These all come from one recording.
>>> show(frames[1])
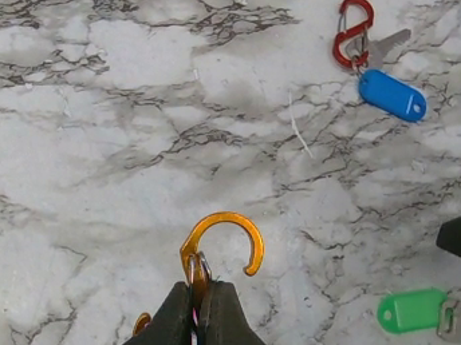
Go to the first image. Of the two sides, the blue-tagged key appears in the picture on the right.
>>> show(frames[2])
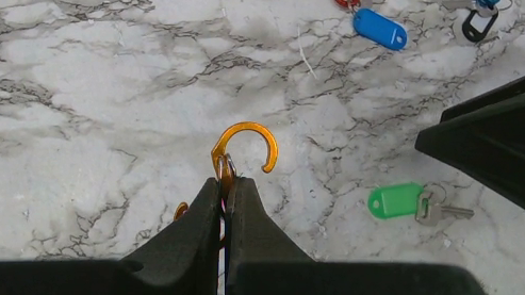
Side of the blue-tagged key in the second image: right.
